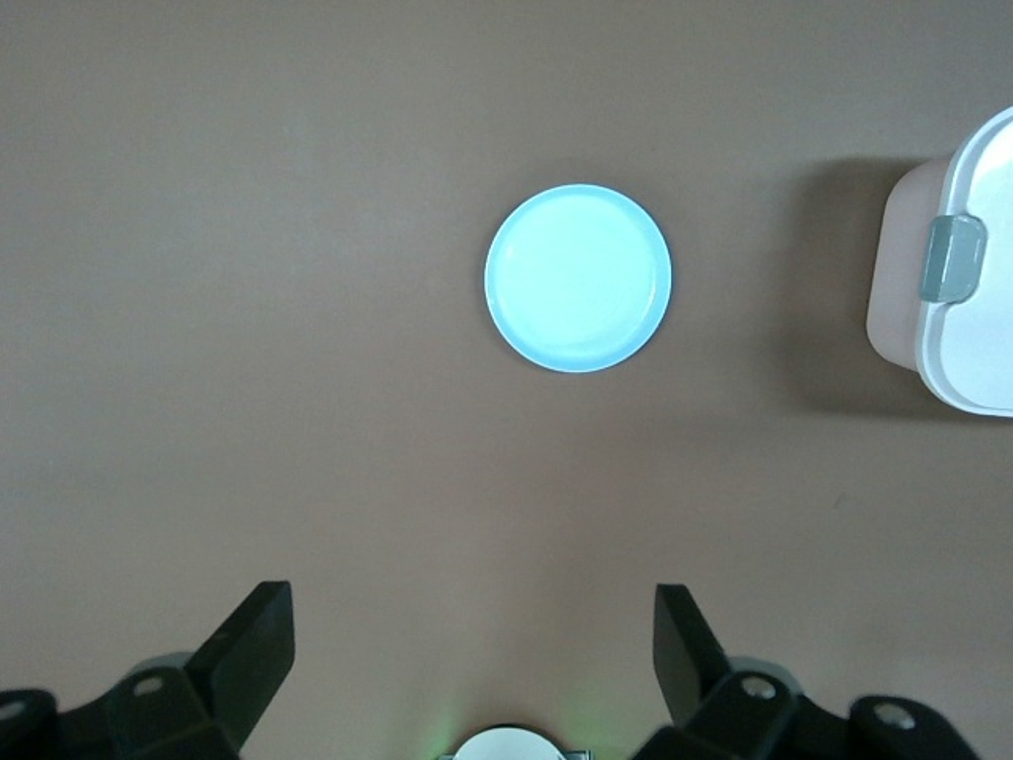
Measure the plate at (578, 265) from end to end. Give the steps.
Real size ≈ 18.6 cm
Endpoints: (485, 277), (671, 277)
Size in the image = 671 − 485 = 186 px
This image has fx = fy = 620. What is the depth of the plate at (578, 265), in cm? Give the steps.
Distance from the camera = focal length × real size ÷ size in the image = 620 × 18.6 ÷ 186 = 62.0 cm
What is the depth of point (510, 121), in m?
0.599
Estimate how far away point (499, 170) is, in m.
0.609
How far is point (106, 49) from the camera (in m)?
0.602
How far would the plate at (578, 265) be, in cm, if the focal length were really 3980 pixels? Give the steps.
Distance from the camera = focal length × real size ÷ size in the image = 3980 × 18.6 ÷ 186 = 398.0 cm
